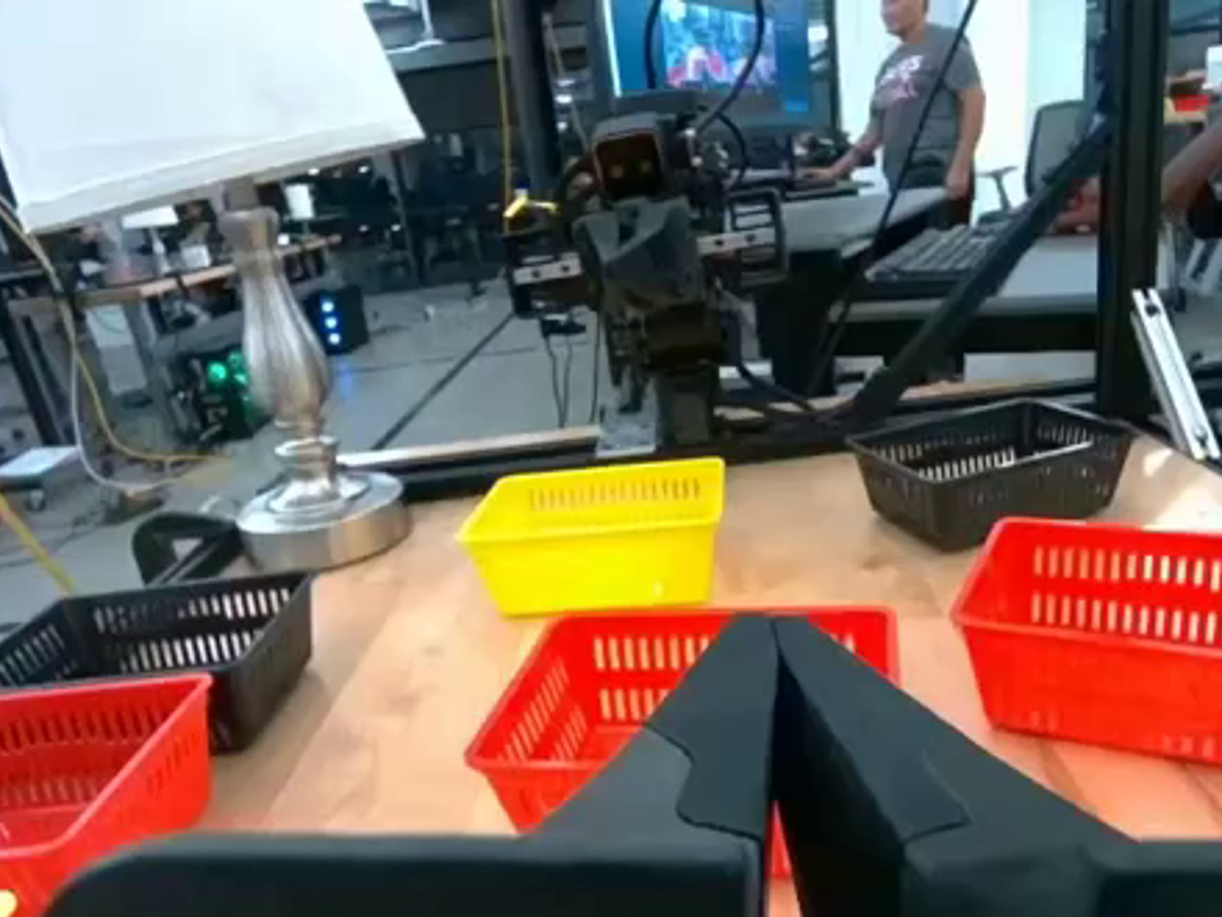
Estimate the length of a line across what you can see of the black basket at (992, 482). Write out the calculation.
True size ≈ 16.7 cm
Edges: (870, 502), (1133, 441)
Size in pixels = √((1133 - 870)² + (502 - 441)²) = 270 px
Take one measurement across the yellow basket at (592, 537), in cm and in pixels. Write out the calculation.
True size ≈ 14.0 cm
Edges: (468, 547), (715, 530)
Size in pixels = √((715 - 468)² + (547 - 530)²) = 248 px
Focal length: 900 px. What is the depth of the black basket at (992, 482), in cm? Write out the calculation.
Distance = focal length · true size / size in pixels = 900 · 16.7 / 270 = 55.7 cm
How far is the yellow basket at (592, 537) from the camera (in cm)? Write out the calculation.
Distance = focal length · true size / size in pixels = 900 · 14.0 / 248 = 50.8 cm
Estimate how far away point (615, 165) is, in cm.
56.2
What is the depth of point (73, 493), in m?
3.619
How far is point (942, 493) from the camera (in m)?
0.532
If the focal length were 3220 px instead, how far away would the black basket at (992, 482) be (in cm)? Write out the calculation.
Distance = focal length · true size / size in pixels = 3220 · 16.7 / 270 = 199.2 cm
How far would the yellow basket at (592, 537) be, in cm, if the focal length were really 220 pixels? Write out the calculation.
Distance = focal length · true size / size in pixels = 220 · 14.0 / 248 = 12.4 cm
